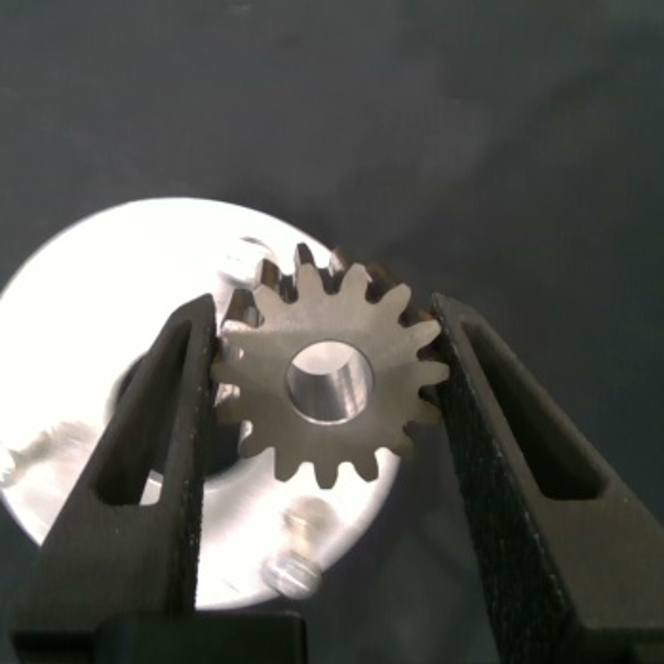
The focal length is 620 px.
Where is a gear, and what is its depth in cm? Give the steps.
Position in the image: (324, 415)
Endpoints: (224, 340), (439, 411)
Apparent size = √((439 − 224)² + (411 − 340)²) = 226 px
Real size ≈ 3.9 cm
Distance = focal length × real size / apparent size = 620 × 3.9 / 226 = 10.7 cm
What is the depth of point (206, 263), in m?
0.196
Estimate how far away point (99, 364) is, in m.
0.202
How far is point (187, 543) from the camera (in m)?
0.078
